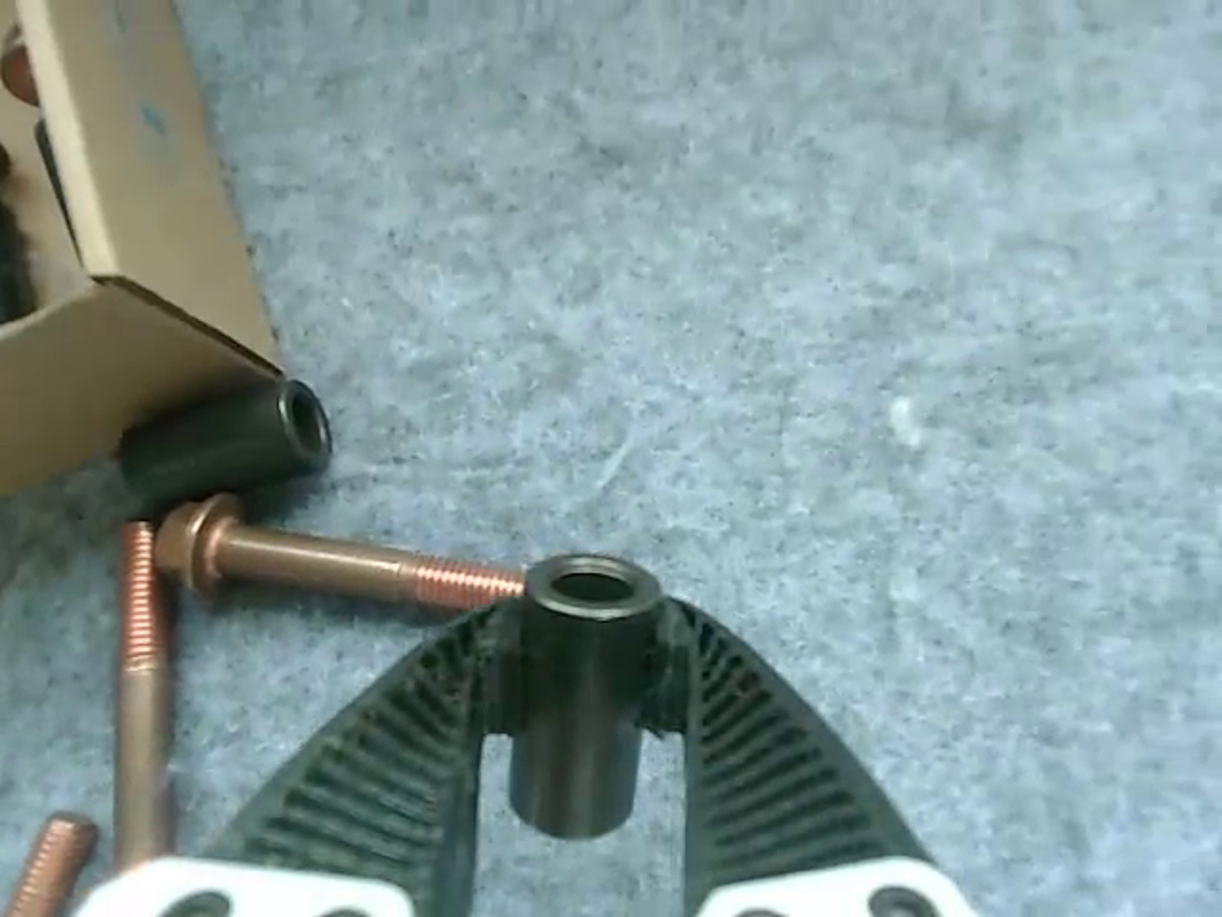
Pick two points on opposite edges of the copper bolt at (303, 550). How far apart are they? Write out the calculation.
Actual size ≈ 6.5 cm
Endpoints: (156, 538), (514, 568)
Size in pixels = √((514 - 156)² + (568 - 538)²) = 359 px
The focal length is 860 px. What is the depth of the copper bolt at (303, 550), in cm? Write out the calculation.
Depth = focal length × actual size / size in pixels = 860 × 6.5 / 359 = 15.6 cm
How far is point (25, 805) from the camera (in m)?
0.17
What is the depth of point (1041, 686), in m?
0.15
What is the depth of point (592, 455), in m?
0.17
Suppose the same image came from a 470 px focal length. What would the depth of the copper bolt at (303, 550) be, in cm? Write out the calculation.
Depth = focal length × actual size / size in pixels = 470 × 6.5 / 359 = 8.5 cm
